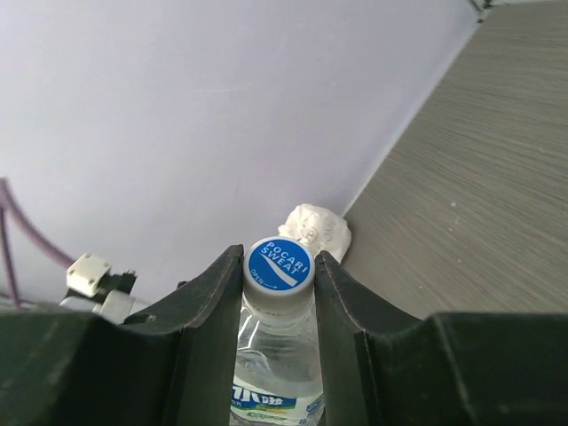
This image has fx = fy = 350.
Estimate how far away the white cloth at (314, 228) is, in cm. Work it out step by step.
Physical size: about 14.0 cm
Edges: (290, 214), (347, 248)
Apparent size = sqrt((347 - 290)^2 + (248 - 214)^2) = 66 px
Depth = focal length * physical size / apparent size = 350 * 14.0 / 66 = 74.2 cm
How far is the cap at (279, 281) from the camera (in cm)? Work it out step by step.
Physical size: about 3.2 cm
Edges: (279, 237), (279, 319)
Apparent size = 319 - 237 = 82 px
Depth = focal length * physical size / apparent size = 350 * 3.2 / 82 = 13.7 cm
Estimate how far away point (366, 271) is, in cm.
65.8
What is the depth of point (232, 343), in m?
0.11
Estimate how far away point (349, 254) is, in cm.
71.3
